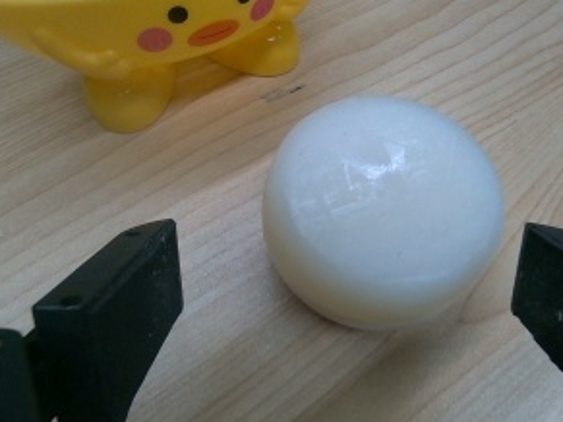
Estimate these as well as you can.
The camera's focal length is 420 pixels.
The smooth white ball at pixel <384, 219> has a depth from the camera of 10.2 centimetres.
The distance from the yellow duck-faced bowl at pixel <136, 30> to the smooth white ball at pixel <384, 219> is 8.5 centimetres.
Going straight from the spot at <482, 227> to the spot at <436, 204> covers 1.4 centimetres.
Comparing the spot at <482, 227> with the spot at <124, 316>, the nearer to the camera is the spot at <124, 316>.
